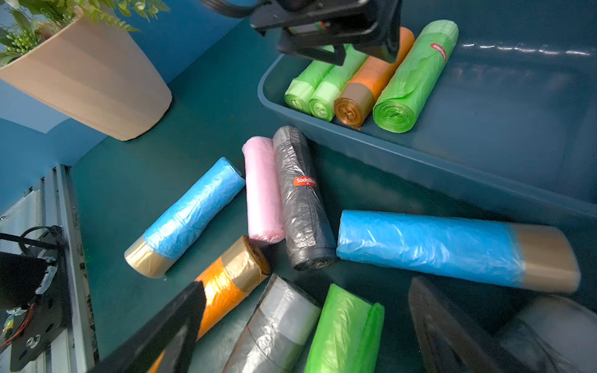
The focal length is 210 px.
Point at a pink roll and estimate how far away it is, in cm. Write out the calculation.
Pixel: (262, 190)
Opposite edges: (254, 136), (268, 244)
Span in the image = √((268 - 254)² + (244 - 136)²) = 109 px
Real span ≈ 13.3 cm
Distance from the camera = focal length · real span / span in the image = 210 · 13.3 / 109 = 25.6 cm
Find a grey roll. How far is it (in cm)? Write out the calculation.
Pixel: (277, 326)
Opposite edges: (247, 323), (300, 351)
Span in the image = √((300 - 247)² + (351 - 323)²) = 60 px
Real span ≈ 4.7 cm
Distance from the camera = focal length · real span / span in the image = 210 · 4.7 / 60 = 16.4 cm
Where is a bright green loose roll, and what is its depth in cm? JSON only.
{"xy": [341, 332], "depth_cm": 15.1}
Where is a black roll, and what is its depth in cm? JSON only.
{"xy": [302, 200], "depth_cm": 21.0}
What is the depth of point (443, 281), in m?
0.179
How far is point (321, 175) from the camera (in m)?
0.268
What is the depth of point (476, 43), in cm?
28.6
